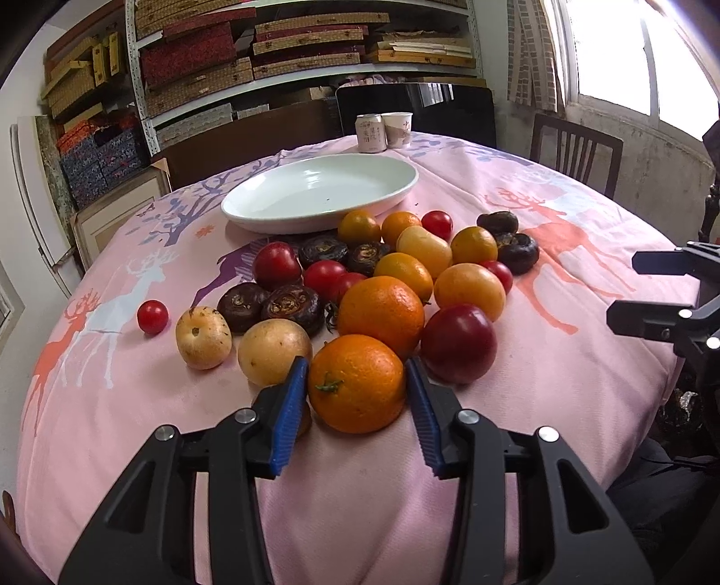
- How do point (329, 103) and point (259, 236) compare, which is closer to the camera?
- Point (259, 236), I think.
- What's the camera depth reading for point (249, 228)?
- Looks like 0.272 meters.
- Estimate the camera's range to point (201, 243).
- Estimated at 0.315 meters.
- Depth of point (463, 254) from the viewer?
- Looks like 0.193 meters.
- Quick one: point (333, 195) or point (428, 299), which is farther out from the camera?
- Probably point (333, 195).
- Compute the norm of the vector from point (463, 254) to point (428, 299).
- About 0.051 meters.
